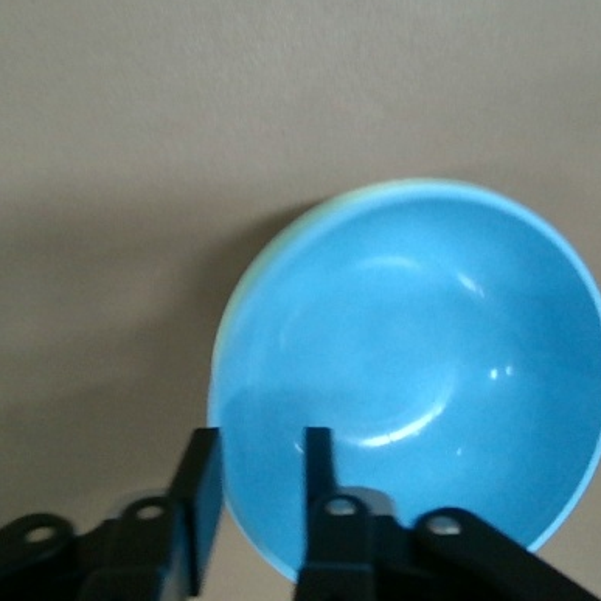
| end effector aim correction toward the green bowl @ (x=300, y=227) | Right by 10 mm, up by 62 mm. |
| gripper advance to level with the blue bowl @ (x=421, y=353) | 72 mm. |
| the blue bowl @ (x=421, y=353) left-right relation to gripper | Right. |
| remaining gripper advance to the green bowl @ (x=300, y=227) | 34 mm. |
